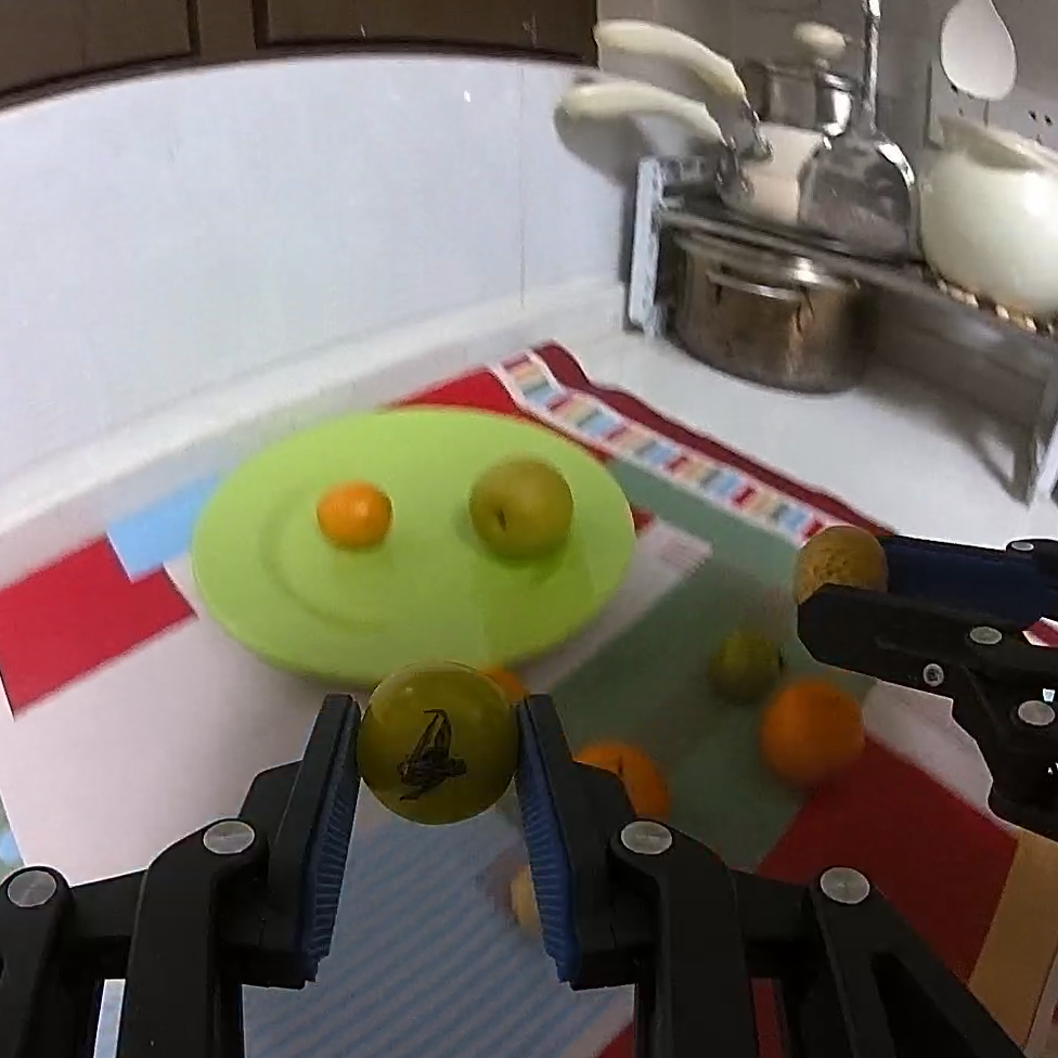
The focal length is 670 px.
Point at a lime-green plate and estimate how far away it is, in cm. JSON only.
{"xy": [325, 611], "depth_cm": 29.7}
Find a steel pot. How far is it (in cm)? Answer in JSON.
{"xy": [771, 318], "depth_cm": 45.4}
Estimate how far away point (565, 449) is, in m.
0.377
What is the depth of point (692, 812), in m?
0.214
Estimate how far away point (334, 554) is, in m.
0.329
